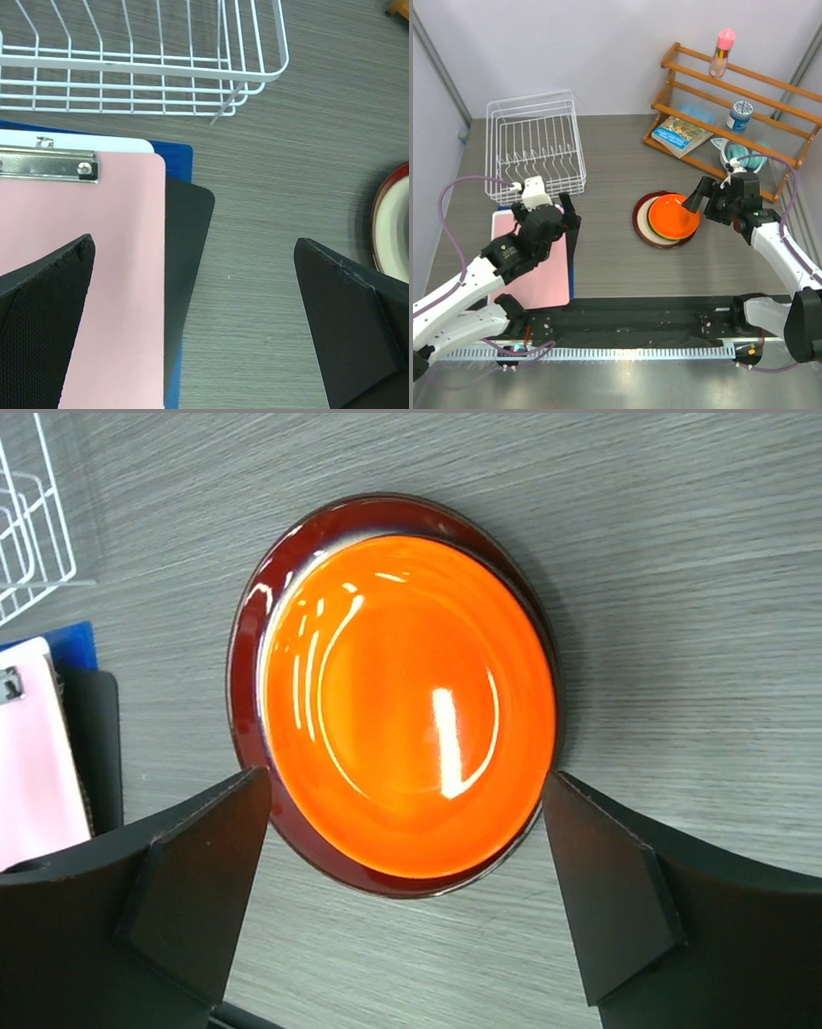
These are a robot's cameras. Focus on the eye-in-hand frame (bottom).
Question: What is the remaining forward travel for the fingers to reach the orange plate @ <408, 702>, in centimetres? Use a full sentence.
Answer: The remaining forward travel before the fingers are even with the orange plate @ <408, 702> is 7.5 centimetres.

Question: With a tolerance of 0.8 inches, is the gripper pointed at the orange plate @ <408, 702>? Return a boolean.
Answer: False

